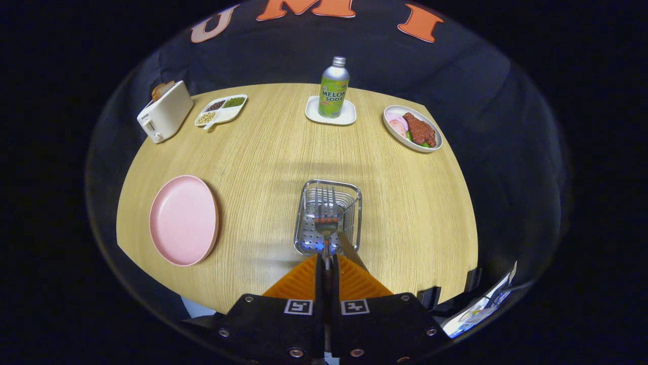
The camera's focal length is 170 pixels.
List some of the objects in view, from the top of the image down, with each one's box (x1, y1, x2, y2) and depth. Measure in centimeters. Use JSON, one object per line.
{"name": "green soda bottle", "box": [318, 56, 349, 118], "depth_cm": 27.4}
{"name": "white divided dish", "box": [194, 94, 248, 127], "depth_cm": 36.1}
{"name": "white divided dish", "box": [305, 95, 356, 125], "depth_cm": 40.7}
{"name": "brown meat", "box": [403, 113, 436, 148], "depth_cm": 38.8}
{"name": "metal wire basket", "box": [294, 179, 362, 256], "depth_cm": 24.3}

